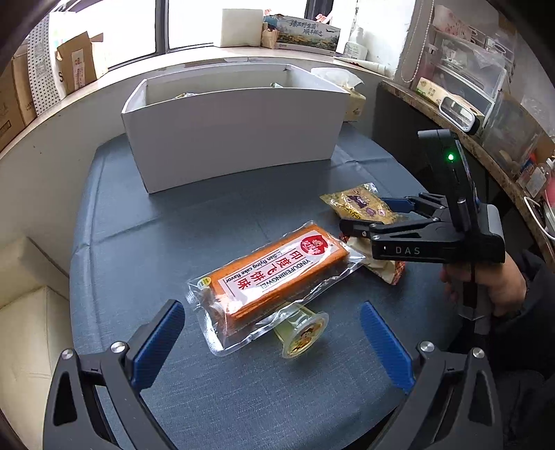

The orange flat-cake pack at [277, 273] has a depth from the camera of 6.9 inches.
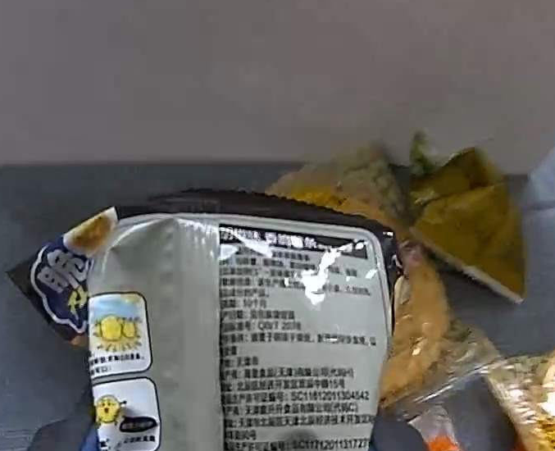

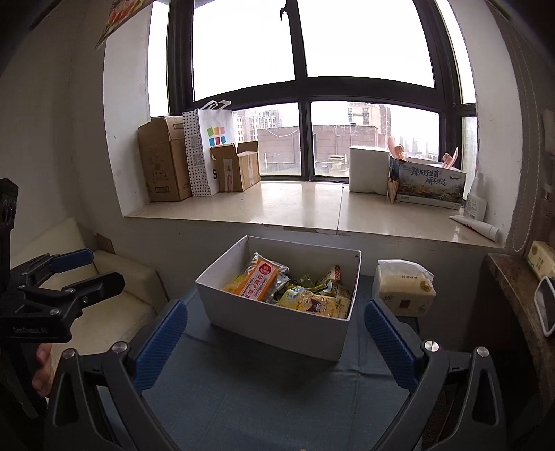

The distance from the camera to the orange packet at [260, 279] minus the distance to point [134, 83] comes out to -8.6 inches.
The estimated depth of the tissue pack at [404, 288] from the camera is 14.7 inches.
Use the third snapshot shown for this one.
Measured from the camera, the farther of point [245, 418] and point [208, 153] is point [208, 153].
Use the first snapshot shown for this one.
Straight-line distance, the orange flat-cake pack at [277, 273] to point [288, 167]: 7.2 inches.
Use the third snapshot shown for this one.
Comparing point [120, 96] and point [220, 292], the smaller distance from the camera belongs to point [220, 292].
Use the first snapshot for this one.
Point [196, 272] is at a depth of 7.7 inches.
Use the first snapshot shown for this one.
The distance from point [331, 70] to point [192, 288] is 18.8 inches.
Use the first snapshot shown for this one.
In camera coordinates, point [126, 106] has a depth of 6.4 inches.
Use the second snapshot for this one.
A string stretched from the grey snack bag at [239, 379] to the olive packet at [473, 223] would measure 4.8 inches.
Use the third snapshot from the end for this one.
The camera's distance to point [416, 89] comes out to 20.0 inches.
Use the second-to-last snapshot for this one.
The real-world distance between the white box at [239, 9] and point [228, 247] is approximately 3.4 inches.
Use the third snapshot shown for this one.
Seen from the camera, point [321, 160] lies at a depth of 39.3 inches.
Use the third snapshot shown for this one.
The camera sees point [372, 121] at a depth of 32.4 inches.
